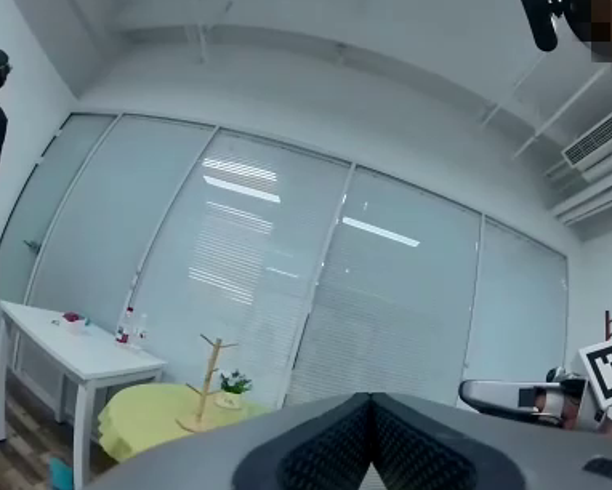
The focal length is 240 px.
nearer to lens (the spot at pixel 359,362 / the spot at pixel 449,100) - the spot at pixel 359,362
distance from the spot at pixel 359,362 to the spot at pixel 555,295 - 184 cm
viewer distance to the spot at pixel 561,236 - 154 cm
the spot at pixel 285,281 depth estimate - 146 cm
